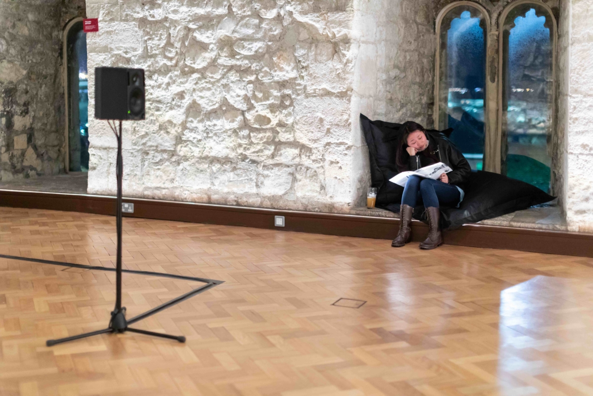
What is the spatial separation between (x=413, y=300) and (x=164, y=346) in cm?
141

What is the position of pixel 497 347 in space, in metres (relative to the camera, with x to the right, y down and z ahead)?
(0.87, 0.65, 2.74)

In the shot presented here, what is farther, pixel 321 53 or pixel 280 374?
pixel 321 53

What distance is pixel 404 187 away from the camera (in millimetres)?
4898

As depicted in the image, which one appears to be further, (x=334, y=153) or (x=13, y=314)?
(x=334, y=153)

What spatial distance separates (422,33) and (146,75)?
273cm

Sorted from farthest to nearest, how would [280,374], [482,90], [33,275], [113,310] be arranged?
[482,90], [33,275], [113,310], [280,374]

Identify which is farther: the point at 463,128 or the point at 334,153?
the point at 463,128

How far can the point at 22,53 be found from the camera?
7504mm

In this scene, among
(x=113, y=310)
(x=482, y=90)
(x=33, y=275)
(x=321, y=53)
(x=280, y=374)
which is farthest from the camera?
(x=482, y=90)

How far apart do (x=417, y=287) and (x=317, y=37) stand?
2509mm

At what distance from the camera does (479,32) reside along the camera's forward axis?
247 inches

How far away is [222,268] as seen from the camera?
13.8ft

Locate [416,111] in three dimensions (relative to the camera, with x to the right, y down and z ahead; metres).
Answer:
(1.21, -0.87, 6.34)

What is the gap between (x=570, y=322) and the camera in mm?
3084

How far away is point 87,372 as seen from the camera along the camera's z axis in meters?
2.46

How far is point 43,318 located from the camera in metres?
3.14

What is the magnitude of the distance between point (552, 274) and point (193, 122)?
3.41 m

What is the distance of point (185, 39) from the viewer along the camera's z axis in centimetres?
581

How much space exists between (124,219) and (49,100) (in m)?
2.77

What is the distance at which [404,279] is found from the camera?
3.91 meters

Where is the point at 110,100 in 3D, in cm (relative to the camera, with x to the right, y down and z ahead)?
(-83, -44, 284)

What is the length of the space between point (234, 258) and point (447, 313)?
5.77 ft
